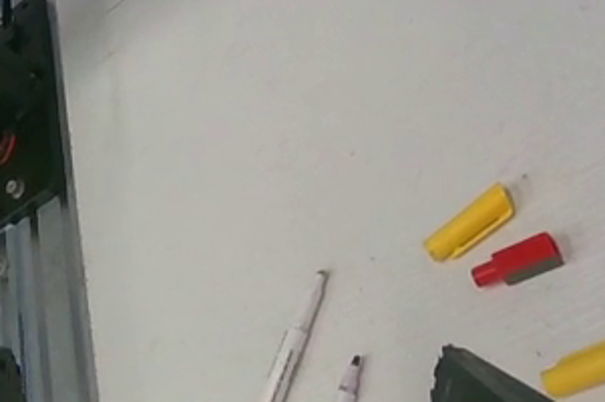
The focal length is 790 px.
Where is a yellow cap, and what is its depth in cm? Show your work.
Location: (489, 210)
Edges: (432, 258), (509, 196)
Size in the image = sqrt((509 - 432)**2 + (258 - 196)**2) = 99 px
True size ~ 4.1 cm
Depth = focal length * true size / size in the image = 790 * 4.1 / 99 = 32.7 cm
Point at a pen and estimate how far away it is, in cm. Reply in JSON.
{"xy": [294, 344], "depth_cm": 36.7}
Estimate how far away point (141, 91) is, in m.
0.505
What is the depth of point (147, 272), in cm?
44.8
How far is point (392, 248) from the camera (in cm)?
35.7
